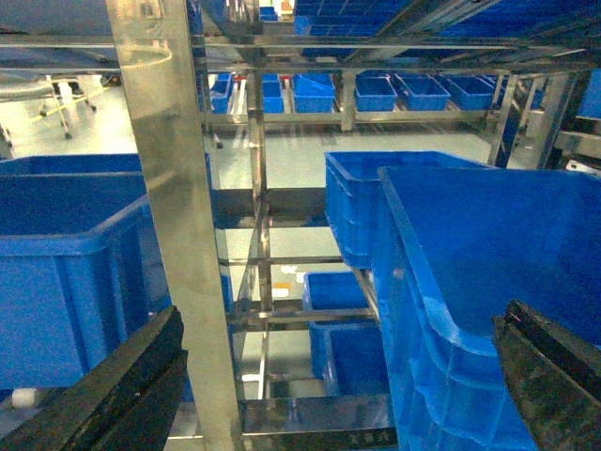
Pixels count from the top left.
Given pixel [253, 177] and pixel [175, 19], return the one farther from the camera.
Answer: pixel [253, 177]
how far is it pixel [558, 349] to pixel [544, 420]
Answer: ~0.7 in
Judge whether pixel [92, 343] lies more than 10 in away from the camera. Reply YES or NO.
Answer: YES
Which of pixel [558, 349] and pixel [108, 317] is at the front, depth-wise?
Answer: pixel [558, 349]
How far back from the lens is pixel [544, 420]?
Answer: ~3.3 in
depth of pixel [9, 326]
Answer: ~14.4 in
